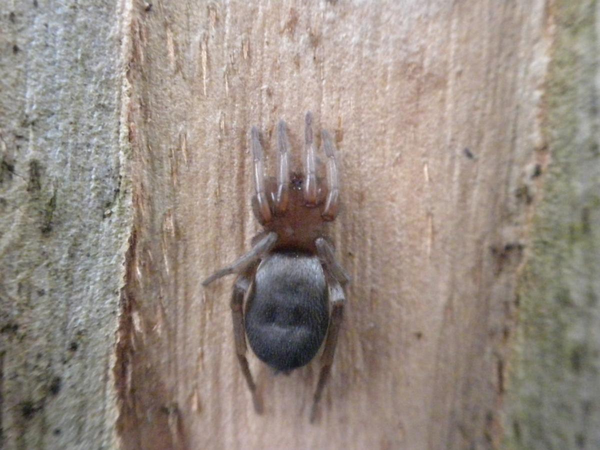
How far from the camera would you say the spider at [288, 267] is? In centimetres, please. Just the number.
2.8
Depth reading at the spot at [531, 16]? In centimetres, please. Just the number.
2.2
Can you tell if the spot at [336, 343] is more than 6 centimeters away from the camera?
No.
What distance is there between the spot at [310, 133] and the spider at [288, 267]? In centimetres, please. Just the number.
0.7
What's the depth of the spot at [69, 154] in this frame? In centimetres, please. Just the number.
2.4
Not the pixel distance, the real one: how far is the spot at [531, 16] from the spot at [336, 343]? In centimetres, please. Just the number.
1.8
In this picture, how far from the camera is the spot at [310, 133]? In centimetres, please. Just the number.
2.6
